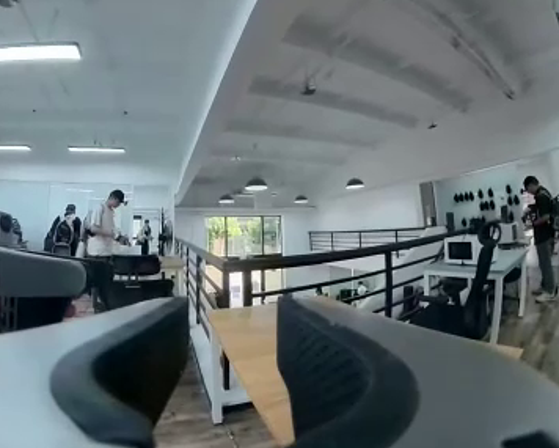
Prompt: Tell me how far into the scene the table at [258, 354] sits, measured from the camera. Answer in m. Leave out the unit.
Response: 0.87

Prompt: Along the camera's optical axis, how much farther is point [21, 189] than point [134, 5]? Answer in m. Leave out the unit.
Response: 2.12

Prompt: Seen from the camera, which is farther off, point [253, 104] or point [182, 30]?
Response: point [253, 104]

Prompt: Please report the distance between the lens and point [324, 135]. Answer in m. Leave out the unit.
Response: 5.96

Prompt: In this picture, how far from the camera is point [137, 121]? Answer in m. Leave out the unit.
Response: 4.31

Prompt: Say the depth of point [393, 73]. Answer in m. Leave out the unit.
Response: 3.33

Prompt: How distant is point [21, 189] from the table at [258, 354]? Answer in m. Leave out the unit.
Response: 6.92

